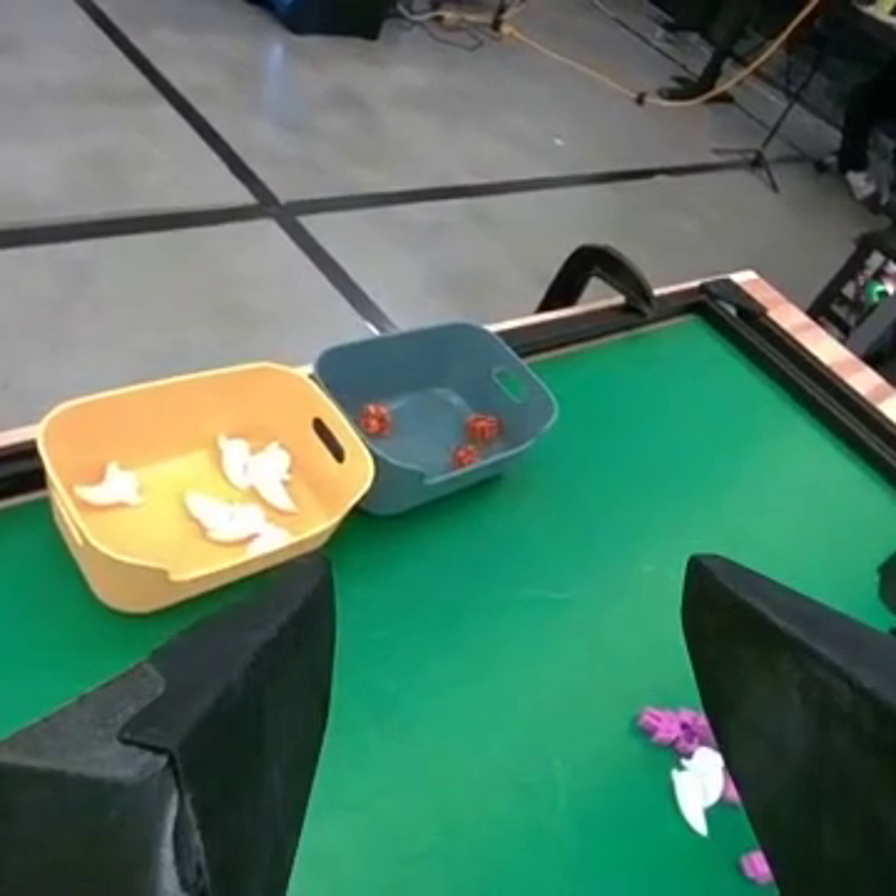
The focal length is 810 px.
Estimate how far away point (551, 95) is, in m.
3.315
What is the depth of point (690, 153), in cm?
346.4
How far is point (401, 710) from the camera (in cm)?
40.9
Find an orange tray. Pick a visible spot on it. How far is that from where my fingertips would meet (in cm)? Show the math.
Where the fingertips would meet: at (512, 594), depth ≈ 11.0 cm
Orange tray: at (148, 426), depth ≈ 42.3 cm
Ahead = object depth − fingertip depth = 42.3 − 11.0 = 31.3 cm
Right of the fingertips ≈ -16.2 cm
Down from the fingertips ≈ -3.3 cm
Total distance = √(ahead² + right² + down²) = √(31.3² + (-16.2)² + (-3.3)²) = 35.4 cm
